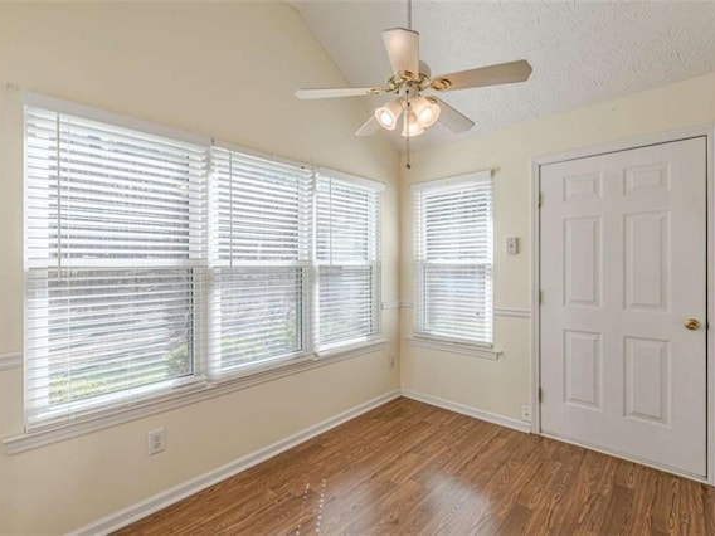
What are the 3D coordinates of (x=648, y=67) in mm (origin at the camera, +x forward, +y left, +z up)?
(2248, -1813, 1247)

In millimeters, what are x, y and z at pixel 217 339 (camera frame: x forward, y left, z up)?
(2353, 871, -445)

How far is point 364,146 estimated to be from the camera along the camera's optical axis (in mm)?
3357

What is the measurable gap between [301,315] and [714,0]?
3052 millimetres

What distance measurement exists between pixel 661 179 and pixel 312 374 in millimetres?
2767

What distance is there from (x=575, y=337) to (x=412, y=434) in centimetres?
145

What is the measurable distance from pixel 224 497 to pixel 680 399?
113 inches

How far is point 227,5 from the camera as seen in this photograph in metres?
2.38

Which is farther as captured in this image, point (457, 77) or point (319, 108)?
point (319, 108)

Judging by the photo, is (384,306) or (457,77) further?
(384,306)

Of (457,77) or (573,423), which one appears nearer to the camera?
(457,77)

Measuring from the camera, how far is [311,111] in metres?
2.90

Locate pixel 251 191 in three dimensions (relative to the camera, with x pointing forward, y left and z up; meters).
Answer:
(2.52, 0.71, 0.51)

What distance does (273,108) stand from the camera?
2652mm

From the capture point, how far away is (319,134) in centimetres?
296

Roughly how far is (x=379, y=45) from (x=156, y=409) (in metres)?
2.85

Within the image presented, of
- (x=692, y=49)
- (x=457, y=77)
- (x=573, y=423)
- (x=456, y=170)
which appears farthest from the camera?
(x=456, y=170)

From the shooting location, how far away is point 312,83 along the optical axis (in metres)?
2.94

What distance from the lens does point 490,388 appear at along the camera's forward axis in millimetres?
3147

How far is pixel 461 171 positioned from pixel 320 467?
261 centimetres

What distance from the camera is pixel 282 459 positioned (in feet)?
8.50

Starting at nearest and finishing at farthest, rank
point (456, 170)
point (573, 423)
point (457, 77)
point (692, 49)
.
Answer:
point (457, 77) → point (692, 49) → point (573, 423) → point (456, 170)

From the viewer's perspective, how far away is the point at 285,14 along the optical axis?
2746mm
